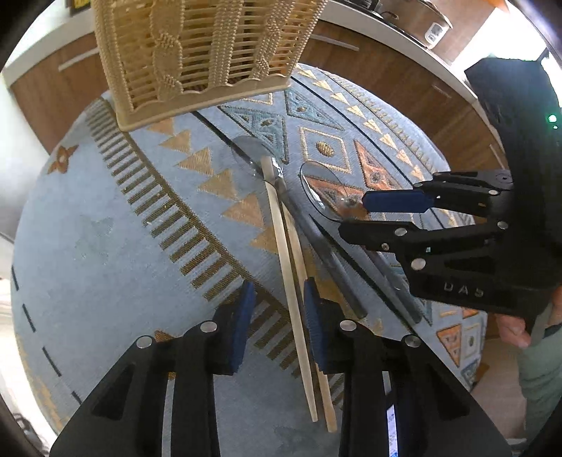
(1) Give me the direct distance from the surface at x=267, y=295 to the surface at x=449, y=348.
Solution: Roughly 214 mm.
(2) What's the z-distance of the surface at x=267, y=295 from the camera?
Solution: Roughly 130 mm.
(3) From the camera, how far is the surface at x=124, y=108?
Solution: Roughly 118 mm.
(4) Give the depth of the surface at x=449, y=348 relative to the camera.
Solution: Roughly 156 mm.
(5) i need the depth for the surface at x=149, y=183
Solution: Roughly 132 mm.
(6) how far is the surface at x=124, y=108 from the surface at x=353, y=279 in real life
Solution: Roughly 226 mm.
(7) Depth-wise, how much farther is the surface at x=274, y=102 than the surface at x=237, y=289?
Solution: Roughly 62 mm.
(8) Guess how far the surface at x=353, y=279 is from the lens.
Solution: Roughly 150 mm.
